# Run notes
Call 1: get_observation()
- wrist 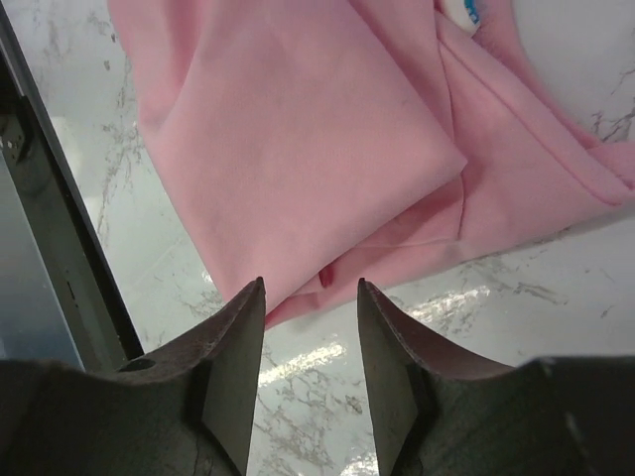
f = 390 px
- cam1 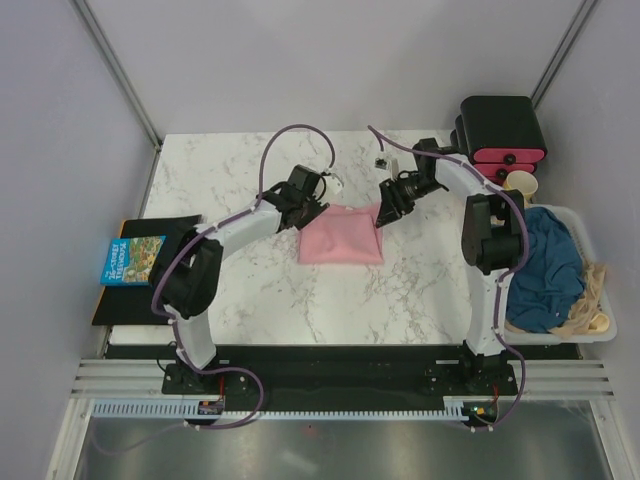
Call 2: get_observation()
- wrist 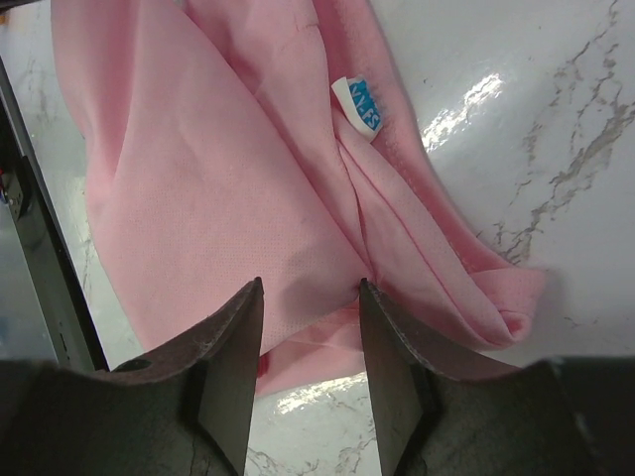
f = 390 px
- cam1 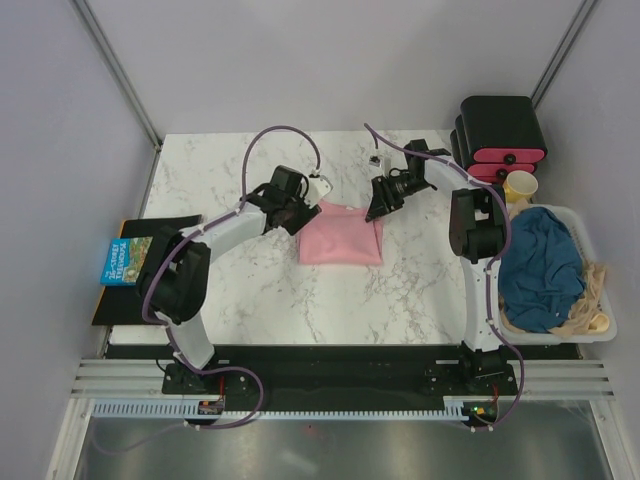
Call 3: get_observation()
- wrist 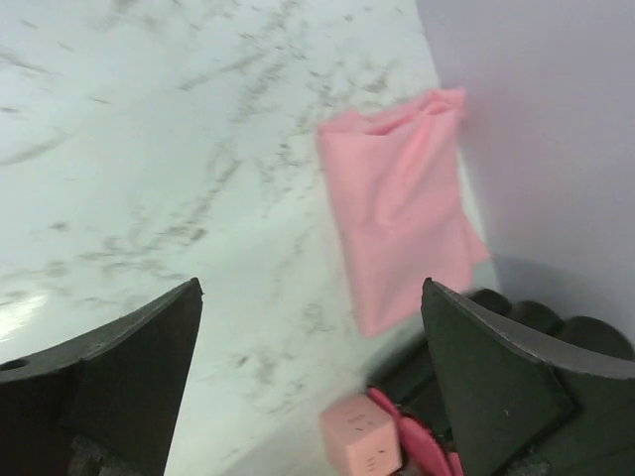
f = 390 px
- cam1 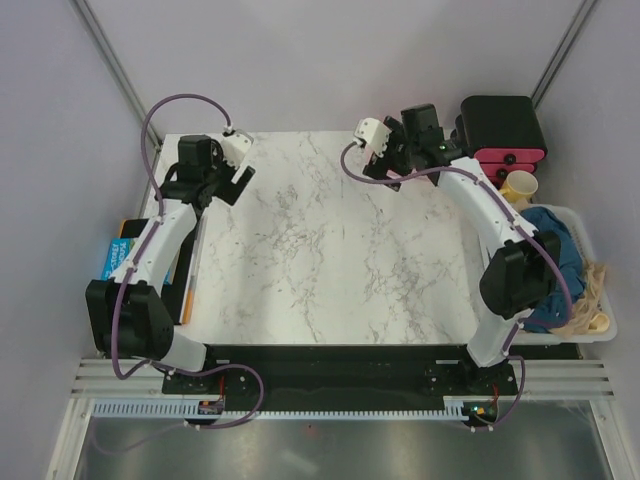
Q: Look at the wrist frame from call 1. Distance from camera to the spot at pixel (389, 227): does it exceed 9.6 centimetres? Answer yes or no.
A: yes
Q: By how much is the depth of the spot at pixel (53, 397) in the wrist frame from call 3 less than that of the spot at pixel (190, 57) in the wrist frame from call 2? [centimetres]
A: 10.7 centimetres
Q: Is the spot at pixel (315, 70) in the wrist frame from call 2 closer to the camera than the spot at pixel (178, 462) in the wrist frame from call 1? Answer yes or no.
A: no
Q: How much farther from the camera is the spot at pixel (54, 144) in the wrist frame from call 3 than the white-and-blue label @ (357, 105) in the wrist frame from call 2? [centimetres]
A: 13.3 centimetres
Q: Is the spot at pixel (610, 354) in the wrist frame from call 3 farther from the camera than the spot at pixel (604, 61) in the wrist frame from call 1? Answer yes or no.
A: yes
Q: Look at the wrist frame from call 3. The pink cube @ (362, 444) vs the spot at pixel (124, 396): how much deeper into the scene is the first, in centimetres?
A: 28.4 centimetres
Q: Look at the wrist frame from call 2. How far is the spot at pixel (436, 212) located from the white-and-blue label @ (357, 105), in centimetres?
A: 4.8 centimetres
